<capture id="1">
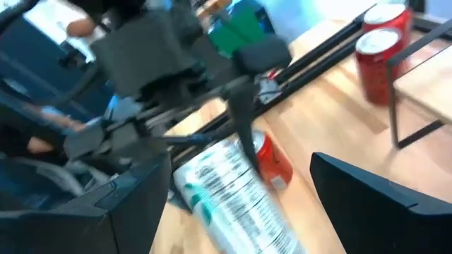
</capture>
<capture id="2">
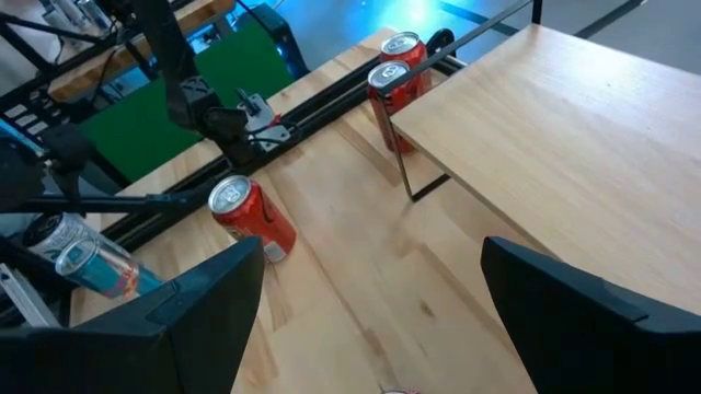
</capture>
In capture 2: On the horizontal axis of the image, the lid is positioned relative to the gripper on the left.
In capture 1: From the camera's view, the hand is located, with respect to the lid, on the left.
